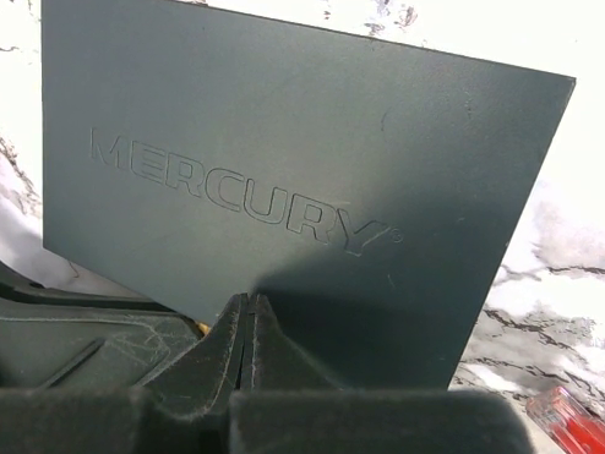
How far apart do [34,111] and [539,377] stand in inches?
8.60

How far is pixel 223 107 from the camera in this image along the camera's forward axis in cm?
13.6

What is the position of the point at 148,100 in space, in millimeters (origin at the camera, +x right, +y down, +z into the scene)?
(-47, -39, 146)

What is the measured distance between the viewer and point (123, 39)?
14.3 centimetres

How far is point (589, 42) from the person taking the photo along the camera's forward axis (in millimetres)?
121

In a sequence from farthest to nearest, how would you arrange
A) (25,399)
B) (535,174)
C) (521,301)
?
1. (521,301)
2. (535,174)
3. (25,399)

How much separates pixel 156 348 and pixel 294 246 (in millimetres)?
70

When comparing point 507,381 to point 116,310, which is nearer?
point 507,381

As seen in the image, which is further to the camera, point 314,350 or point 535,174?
point 314,350

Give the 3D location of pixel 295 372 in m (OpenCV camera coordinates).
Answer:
(-0.001, 0.026, 0.084)

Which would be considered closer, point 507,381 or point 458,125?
point 458,125

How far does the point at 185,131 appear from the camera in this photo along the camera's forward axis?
0.470ft

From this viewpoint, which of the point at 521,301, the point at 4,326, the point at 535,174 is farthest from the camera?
the point at 4,326

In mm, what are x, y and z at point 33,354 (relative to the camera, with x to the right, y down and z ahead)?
(-96, 46, 164)

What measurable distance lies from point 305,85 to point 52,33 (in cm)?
9.1

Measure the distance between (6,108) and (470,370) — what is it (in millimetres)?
219

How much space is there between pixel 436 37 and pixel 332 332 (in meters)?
0.087

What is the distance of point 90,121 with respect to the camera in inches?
6.19

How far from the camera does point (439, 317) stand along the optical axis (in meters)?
0.128

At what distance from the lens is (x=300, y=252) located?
0.139 metres

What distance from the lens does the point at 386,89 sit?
0.117 metres

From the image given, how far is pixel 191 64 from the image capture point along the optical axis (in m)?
0.136
